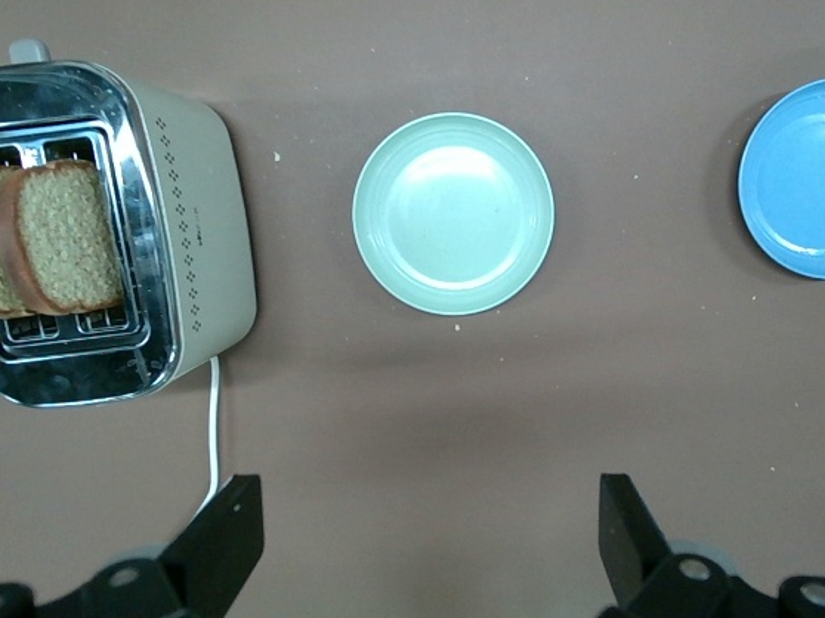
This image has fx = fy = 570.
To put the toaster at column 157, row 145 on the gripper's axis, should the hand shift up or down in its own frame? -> Move the gripper up.
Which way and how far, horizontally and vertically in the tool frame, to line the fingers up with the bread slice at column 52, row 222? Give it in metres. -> Shift 0.272 metres left and 0.074 metres up.
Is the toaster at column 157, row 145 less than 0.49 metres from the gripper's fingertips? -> yes
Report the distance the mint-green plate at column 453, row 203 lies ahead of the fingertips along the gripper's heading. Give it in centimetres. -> Estimated 42.7 centimetres.
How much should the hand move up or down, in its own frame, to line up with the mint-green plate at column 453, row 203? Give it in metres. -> You'd move 0.092 metres up.
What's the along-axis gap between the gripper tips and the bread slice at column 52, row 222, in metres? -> 0.227 metres along the approach axis.
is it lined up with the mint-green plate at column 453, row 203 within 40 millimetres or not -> no
